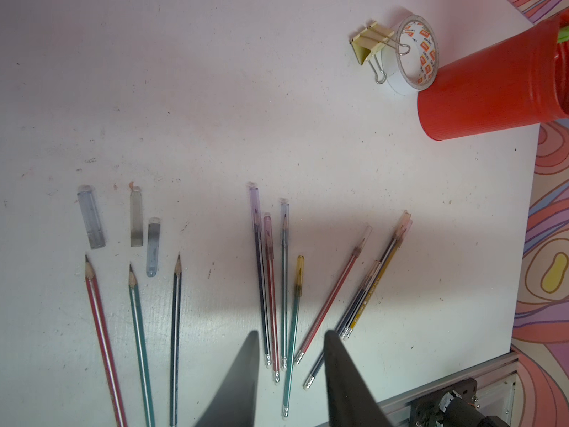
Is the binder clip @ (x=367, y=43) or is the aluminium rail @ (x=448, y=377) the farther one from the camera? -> aluminium rail
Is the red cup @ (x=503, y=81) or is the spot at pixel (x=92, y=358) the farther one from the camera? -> red cup @ (x=503, y=81)
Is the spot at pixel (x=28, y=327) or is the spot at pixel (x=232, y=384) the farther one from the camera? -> spot at pixel (x=28, y=327)
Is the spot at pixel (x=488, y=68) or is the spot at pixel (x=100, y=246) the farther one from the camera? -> spot at pixel (x=488, y=68)
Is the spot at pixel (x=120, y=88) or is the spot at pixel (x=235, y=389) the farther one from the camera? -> spot at pixel (x=120, y=88)
